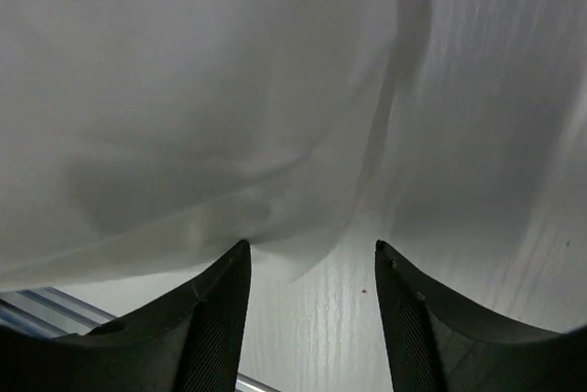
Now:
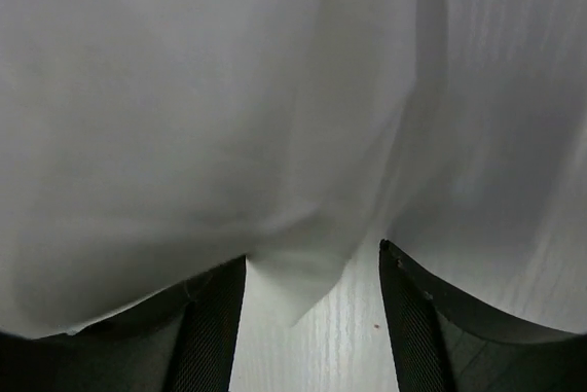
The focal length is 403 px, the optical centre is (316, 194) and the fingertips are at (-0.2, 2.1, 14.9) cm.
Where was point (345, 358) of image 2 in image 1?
[334, 325]
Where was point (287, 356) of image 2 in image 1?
[278, 325]
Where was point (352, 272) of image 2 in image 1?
[342, 240]
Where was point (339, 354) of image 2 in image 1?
[328, 321]
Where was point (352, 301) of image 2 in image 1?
[340, 267]
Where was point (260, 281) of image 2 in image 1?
[258, 254]
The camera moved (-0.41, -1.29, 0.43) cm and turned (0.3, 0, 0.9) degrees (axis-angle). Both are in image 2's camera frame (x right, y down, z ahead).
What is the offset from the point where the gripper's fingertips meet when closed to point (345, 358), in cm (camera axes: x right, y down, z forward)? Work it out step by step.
Same point in image 1: (334, 325)
Lens distortion: small
Without the rotation = (334, 325) rotated by (-0.3, 0, -0.9) degrees = (336, 327)
Parallax in y = 327 - 358 = -31 px
Pixels from centre = 327 - 194 = 133 px
Depth = (focal length × move down - pixels from centre × move ahead) / parallax = (403 × (-1.29) - 133 × 0.43) / (-31) = (-519.87 - 57.19) / (-31) = -577.06 / (-31) = 18.6 cm
Right of the camera = (x - centre x) × depth / focal length = (345 - 316) × 18.6 / 403 = 1.3 cm
Down from the camera = (y - centre y) × depth / focal length = (358 - 194) × 18.6 / 403 = 7.6 cm
From the fingertips = (right, down, depth) - fingertips = (1.3, 7.6, 18.6) - (-0.2, 2.1, 14.9) = (1.5, 5.5, 3.7) cm
Is that point where the fingertips would close? no
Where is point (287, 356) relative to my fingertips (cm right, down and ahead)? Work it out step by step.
Same point in image 1: (278, 325)
Lens distortion: small
Without the rotation = (278, 325) rotated by (-0.3, 0, -0.9) degrees = (280, 328)
Parallax in y = 328 - 356 = -28 px
Pixels from centre = 328 - 194 = 134 px
Depth = (focal length × move down - pixels from centre × move ahead) / parallax = (403 × (-1.29) - 134 × 0.43) / (-28) = (-519.87 - 57.62) / (-28) = -577.49 / (-28) = 20.6 cm
Right of the camera = (x - centre x) × depth / focal length = (287 - 316) × 20.6 / 403 = -1.5 cm
Down from the camera = (y - centre y) × depth / focal length = (356 - 194) × 20.6 / 403 = 8.3 cm
From the fingertips = (right, down, depth) - fingertips = (-1.5, 8.3, 20.6) - (-0.2, 2.1, 14.9) = (-1.3, 6.2, 5.7) cm
Is that point where the fingertips would close? no
